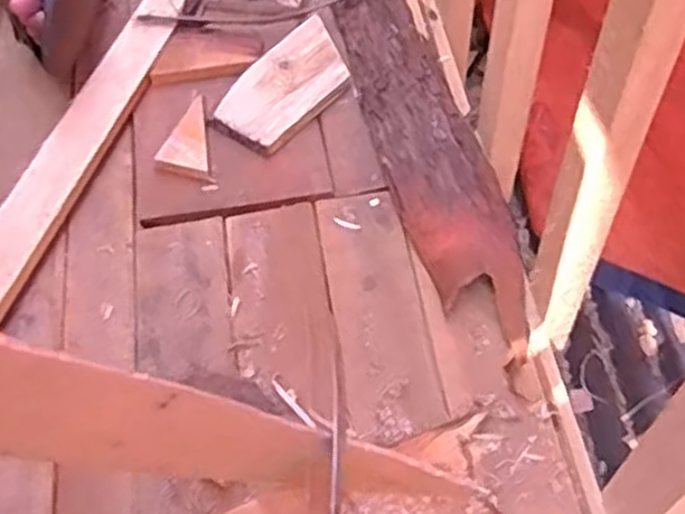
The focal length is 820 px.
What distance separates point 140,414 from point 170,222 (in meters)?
0.466

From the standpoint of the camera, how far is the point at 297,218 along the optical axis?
820mm

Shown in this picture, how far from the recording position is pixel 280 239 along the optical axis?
81.0 cm

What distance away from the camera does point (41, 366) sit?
32.6 centimetres

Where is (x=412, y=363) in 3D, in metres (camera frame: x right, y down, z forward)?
(0.063, 0.093, 0.726)

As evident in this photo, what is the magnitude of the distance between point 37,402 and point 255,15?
27.62 inches

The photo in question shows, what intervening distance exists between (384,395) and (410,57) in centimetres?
37.4

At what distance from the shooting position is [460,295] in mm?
750

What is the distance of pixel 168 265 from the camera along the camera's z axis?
800mm

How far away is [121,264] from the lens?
0.802m

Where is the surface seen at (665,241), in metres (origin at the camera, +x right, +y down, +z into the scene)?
(0.514, -0.025, 1.272)

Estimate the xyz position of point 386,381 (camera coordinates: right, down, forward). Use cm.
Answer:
(4.0, 10.7, 71.9)

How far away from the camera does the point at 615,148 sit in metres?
0.529

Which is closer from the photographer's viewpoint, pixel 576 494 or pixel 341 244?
pixel 576 494

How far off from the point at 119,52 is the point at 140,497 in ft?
1.574

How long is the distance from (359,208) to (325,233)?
0.145ft

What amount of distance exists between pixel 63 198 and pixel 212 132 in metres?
0.159

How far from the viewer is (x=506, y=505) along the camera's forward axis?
66.0 cm

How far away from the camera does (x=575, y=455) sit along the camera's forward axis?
682 mm
